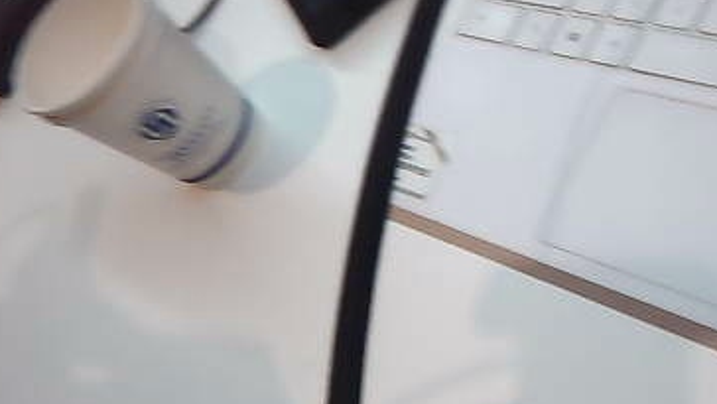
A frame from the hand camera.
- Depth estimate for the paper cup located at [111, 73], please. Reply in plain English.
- The depth of the paper cup located at [111, 73] is 370 mm.
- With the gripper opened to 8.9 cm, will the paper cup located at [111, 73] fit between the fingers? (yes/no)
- Yes.
